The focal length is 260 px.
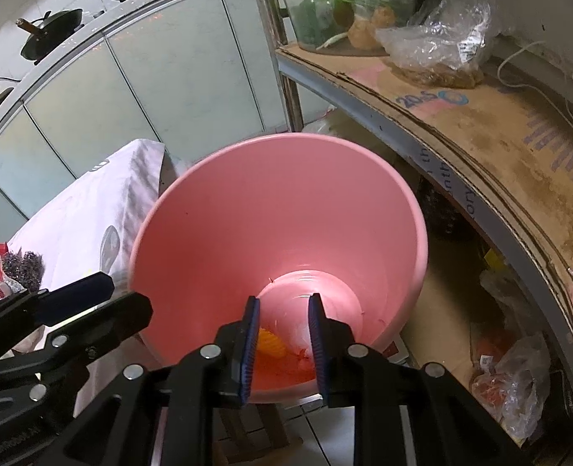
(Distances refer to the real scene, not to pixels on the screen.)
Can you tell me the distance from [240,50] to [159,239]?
834 millimetres

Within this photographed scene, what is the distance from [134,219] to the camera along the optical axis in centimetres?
23.3

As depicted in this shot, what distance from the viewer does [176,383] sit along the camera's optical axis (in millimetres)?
62

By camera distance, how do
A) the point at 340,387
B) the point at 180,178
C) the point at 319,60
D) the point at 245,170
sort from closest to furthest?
1. the point at 340,387
2. the point at 180,178
3. the point at 245,170
4. the point at 319,60

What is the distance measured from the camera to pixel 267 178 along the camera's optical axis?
264 millimetres

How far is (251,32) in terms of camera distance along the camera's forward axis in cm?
69.3

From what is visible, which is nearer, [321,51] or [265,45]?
[321,51]

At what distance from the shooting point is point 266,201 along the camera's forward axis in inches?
10.99

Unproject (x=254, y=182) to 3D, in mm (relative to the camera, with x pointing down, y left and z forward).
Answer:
(-53, 33, 265)

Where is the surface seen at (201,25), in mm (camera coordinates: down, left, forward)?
(-686, 277, 608)

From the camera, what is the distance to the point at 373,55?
278 millimetres

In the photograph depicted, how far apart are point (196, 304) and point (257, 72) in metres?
0.886

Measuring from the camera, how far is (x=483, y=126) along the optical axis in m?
0.155

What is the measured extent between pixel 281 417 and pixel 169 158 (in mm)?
518

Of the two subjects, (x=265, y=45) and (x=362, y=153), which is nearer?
(x=362, y=153)

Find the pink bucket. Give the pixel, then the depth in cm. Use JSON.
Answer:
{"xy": [282, 212], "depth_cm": 28.6}

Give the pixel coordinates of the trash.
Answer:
(278, 348)

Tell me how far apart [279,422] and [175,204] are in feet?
1.463

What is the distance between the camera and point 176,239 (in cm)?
23.3
